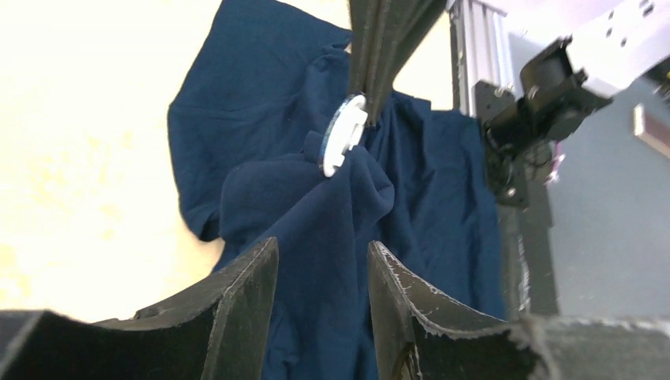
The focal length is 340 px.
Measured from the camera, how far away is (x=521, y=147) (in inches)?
17.40

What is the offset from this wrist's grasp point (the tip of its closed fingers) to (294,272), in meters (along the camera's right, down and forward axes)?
(-0.030, 0.042, 0.131)

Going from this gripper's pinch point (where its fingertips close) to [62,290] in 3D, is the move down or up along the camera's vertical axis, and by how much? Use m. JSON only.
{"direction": "down", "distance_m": 0.051}

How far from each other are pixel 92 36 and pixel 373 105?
34.4cm

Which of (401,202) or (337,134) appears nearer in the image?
(337,134)

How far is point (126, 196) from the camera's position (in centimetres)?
29.7

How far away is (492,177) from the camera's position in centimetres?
44.7

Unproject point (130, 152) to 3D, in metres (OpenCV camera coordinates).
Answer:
(-0.193, -0.036, 0.313)

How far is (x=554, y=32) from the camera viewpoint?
25.25 inches

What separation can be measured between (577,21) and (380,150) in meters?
0.52

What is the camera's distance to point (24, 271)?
25.4 centimetres

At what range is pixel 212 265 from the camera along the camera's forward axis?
0.986 feet

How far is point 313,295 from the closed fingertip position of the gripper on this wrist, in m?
0.15

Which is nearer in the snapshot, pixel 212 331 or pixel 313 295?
pixel 212 331

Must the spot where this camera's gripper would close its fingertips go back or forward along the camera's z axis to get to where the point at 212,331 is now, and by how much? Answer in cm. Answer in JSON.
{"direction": "back", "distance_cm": 7.6}

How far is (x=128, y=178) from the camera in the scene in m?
0.30

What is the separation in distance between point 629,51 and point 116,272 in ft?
1.61

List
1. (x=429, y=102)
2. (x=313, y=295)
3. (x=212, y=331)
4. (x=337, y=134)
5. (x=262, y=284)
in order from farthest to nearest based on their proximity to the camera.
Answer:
(x=429, y=102), (x=313, y=295), (x=337, y=134), (x=262, y=284), (x=212, y=331)

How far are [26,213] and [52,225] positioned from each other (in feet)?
0.07

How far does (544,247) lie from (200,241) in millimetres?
413

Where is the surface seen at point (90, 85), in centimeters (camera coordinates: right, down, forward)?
(-23.9, -10.1, 32.4)

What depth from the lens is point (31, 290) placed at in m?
0.25

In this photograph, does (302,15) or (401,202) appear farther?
(302,15)

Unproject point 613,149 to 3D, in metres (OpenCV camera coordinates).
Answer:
(0.470, -0.072, 0.578)

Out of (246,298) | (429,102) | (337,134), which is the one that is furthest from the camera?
(429,102)

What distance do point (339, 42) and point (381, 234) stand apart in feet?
0.87

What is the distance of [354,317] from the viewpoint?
11.41 inches
